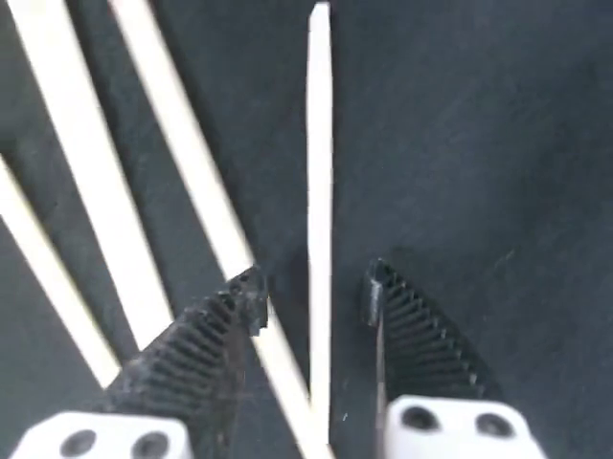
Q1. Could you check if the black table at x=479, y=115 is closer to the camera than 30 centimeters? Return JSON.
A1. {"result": true}

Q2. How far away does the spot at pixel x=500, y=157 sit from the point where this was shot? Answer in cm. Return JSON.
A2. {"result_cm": 13.6}

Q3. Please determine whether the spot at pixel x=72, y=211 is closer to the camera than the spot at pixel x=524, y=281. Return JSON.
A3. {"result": true}

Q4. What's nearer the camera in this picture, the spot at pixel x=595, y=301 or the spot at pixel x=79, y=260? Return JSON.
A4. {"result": "spot at pixel x=79, y=260"}

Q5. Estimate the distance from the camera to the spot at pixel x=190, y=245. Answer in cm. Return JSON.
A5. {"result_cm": 13.6}

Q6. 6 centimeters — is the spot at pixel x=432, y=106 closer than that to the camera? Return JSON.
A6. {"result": false}

